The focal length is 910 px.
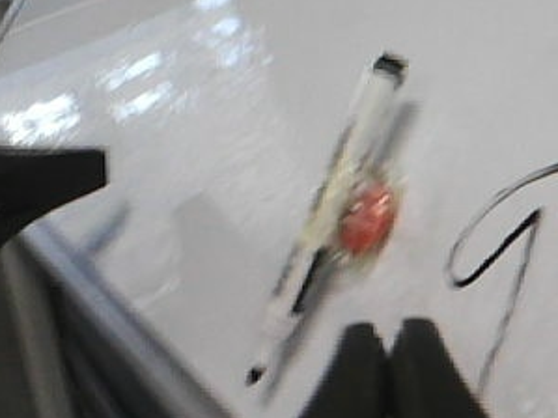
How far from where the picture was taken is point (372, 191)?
370mm

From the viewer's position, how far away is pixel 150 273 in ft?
1.676

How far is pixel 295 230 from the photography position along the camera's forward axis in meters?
0.419

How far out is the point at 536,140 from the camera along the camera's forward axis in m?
0.320

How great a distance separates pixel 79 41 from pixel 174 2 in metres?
0.148

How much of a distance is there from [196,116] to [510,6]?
233 mm

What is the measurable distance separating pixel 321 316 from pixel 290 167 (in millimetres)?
89

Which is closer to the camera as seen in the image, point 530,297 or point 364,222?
point 530,297

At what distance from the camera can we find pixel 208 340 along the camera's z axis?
440 millimetres

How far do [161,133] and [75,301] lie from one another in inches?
4.38

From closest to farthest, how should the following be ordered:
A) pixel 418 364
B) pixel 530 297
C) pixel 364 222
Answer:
pixel 418 364 → pixel 530 297 → pixel 364 222

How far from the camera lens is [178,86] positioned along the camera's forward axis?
57.5cm

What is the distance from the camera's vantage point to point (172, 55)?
598 mm

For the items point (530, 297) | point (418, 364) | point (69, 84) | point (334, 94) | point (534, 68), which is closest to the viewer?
point (418, 364)

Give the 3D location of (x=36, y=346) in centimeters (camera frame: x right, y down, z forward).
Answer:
(-27.1, 15.3, 109.6)

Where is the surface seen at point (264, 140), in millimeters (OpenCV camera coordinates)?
(-8, -35, 471)

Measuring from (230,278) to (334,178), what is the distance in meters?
0.101

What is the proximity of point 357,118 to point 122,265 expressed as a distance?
0.727 feet

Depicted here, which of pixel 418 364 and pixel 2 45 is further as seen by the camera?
pixel 2 45

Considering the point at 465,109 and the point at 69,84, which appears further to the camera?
the point at 69,84

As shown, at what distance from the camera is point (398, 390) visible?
9.3cm

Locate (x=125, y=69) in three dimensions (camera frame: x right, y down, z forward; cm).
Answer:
(-10.6, -9.7, 64.9)

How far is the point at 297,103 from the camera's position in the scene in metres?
0.459
